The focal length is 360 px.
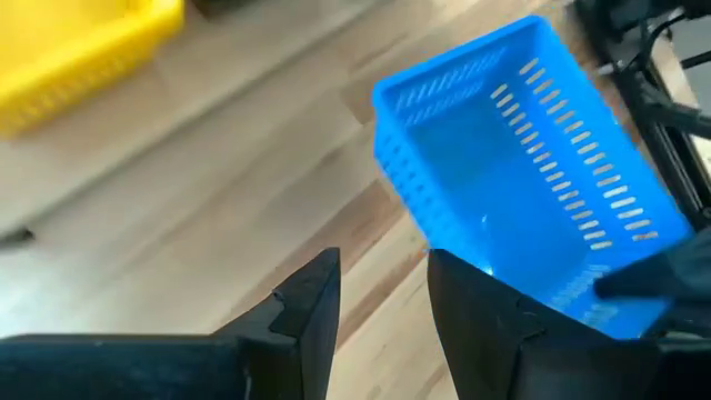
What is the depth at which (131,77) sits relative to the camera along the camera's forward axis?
21.0 cm

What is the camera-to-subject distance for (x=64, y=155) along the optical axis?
195mm

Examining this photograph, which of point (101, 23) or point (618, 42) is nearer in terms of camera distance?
point (101, 23)

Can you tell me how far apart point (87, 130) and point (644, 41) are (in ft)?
2.032

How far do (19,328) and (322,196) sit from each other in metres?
0.216

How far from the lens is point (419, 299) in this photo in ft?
1.123

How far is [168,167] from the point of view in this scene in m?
0.257

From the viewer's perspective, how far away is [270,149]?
0.290m

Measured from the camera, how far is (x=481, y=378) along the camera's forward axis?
0.238ft

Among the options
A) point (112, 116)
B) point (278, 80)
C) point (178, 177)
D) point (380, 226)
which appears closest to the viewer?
point (112, 116)

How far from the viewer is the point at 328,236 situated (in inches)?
12.09

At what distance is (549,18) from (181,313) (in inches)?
21.01

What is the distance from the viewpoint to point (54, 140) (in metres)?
0.193

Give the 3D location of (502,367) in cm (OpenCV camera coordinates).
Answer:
(2.6, 3.0, 6.5)

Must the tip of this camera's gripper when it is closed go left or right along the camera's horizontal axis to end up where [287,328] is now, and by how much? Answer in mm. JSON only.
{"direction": "left", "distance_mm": 22}

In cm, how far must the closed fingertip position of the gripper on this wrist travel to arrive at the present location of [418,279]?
24.4

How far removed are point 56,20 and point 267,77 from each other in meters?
0.138

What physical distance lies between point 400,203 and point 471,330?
265 millimetres

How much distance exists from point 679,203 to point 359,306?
0.573 metres

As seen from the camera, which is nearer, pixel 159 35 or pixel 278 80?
pixel 159 35

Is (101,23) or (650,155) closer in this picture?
(101,23)

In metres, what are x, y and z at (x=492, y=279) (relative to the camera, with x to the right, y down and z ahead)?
(0.031, 0.018, 0.083)

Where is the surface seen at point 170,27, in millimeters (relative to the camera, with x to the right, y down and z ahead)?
(-89, -84, 169)

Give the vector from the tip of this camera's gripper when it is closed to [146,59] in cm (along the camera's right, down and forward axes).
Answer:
(-13.2, -10.2, 9.4)

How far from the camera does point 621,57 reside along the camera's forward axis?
483mm

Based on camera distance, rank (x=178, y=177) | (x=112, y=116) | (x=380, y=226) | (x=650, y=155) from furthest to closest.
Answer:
(x=650, y=155) → (x=380, y=226) → (x=178, y=177) → (x=112, y=116)

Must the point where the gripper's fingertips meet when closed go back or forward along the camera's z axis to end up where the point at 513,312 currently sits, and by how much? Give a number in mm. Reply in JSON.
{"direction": "back", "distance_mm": 43}
